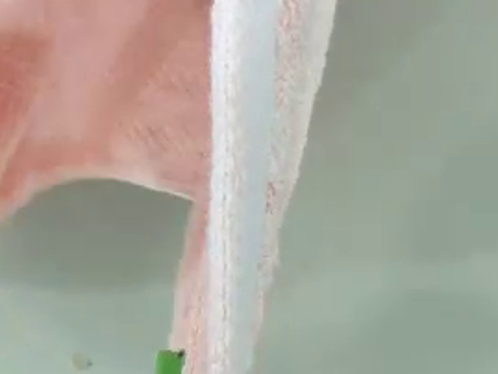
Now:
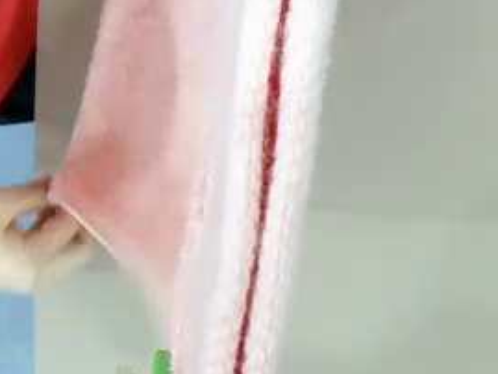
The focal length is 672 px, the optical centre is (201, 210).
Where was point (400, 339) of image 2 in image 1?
[364, 316]
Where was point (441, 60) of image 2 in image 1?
[395, 25]
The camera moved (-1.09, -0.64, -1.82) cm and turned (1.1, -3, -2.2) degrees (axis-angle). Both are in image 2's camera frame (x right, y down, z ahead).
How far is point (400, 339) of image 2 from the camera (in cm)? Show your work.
In image 1: (364, 316)
Lens distortion: too large to triangulate
Estimated depth ≈ 53.1 cm
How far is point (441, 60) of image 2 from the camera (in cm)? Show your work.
In image 1: (395, 25)
Lens distortion: too large to triangulate
Estimated depth ≈ 47.4 cm
